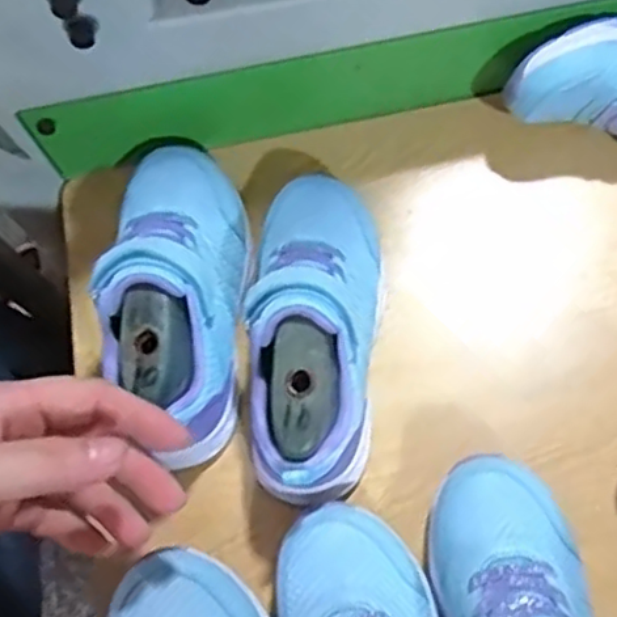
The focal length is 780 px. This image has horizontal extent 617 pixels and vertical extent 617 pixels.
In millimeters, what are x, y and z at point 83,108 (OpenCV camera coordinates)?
(-132, -119, 470)

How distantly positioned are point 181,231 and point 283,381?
4.62 inches

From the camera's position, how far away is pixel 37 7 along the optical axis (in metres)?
0.40

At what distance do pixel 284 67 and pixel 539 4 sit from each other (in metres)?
0.16

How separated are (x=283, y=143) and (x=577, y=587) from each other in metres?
0.33

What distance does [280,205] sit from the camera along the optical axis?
479mm

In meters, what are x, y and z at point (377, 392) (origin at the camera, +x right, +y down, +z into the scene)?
(0.042, 0.050, 0.478)

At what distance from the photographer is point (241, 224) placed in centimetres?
48.7

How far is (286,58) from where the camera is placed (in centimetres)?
46.4

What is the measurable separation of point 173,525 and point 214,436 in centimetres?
5.5

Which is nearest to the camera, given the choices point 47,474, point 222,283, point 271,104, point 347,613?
point 47,474

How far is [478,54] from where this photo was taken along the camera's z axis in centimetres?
49.6

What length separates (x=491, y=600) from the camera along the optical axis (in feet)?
1.24

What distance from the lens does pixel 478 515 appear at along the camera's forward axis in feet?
1.34

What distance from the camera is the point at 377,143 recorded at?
0.53 meters

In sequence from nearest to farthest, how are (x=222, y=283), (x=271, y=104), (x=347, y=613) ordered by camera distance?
(x=347, y=613)
(x=222, y=283)
(x=271, y=104)

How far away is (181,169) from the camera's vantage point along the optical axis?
0.47 metres

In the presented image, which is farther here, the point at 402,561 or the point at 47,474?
the point at 402,561

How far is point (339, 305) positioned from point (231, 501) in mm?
135

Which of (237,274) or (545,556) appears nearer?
(545,556)

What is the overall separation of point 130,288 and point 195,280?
1.30 inches

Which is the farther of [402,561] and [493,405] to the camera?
[493,405]

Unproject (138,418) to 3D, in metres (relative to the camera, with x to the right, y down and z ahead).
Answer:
(-0.076, 0.048, 0.371)
